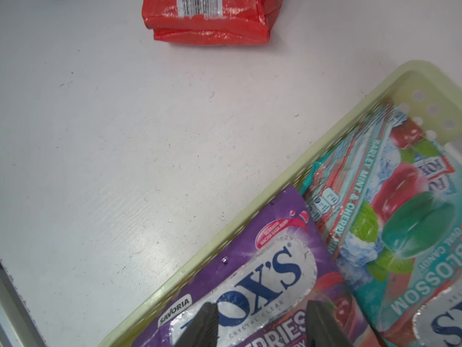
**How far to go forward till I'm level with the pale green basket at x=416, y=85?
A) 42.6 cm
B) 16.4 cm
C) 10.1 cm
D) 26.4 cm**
C

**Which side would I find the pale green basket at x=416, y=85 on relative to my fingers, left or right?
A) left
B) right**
B

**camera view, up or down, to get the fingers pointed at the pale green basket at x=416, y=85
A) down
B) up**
B

